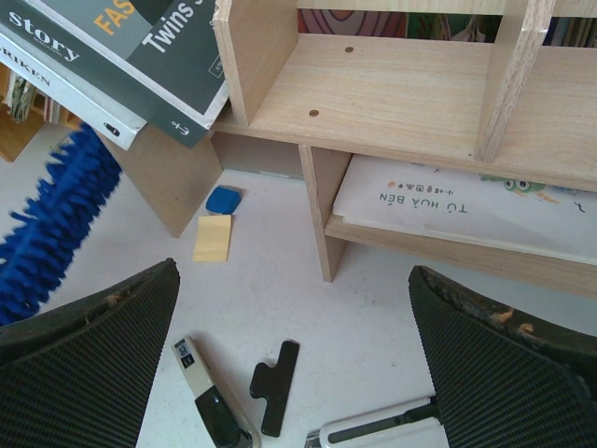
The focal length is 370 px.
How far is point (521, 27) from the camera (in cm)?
17.8
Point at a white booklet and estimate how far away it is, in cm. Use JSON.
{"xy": [535, 218], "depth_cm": 33.5}
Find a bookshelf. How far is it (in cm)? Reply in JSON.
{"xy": [505, 107], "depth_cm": 21.0}
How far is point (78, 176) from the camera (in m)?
0.40
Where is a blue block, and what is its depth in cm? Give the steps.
Location: (225, 200)
Edges: (209, 197), (237, 205)
Apparent size = sqrt((237 - 209)^2 + (205 - 197)^2) = 29 px
Actual size ≈ 4.6 cm
Distance from the camera = focal length * actual size / apparent size = 370 * 4.6 / 29 = 58.7 cm
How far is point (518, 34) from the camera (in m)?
0.18
